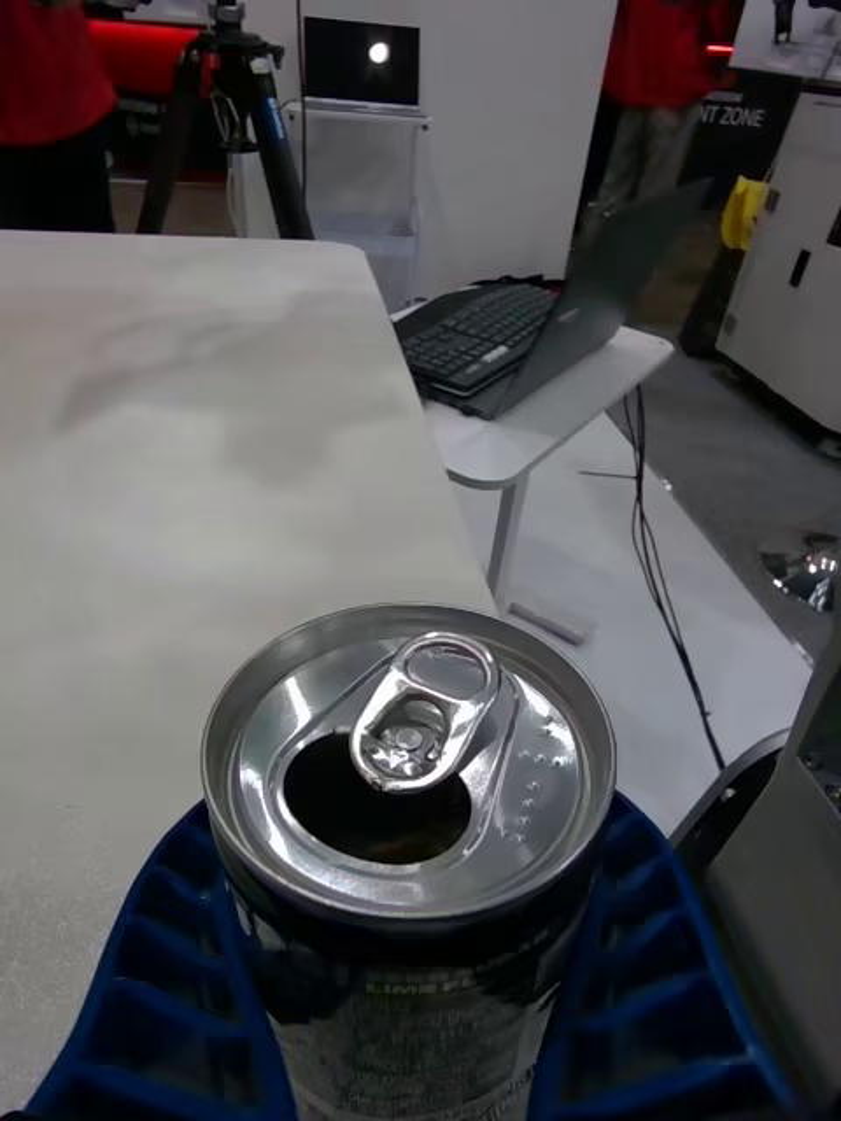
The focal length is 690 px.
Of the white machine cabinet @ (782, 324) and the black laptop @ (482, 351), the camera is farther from the white machine cabinet.
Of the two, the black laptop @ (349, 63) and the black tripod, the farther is the black laptop.
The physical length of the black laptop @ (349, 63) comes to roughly thirty-five centimetres.
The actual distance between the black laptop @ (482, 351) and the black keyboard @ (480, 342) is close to three centimetres.
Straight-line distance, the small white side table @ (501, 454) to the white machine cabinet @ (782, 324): two hundred five centimetres.
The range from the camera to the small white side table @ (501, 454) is seventy-three centimetres.
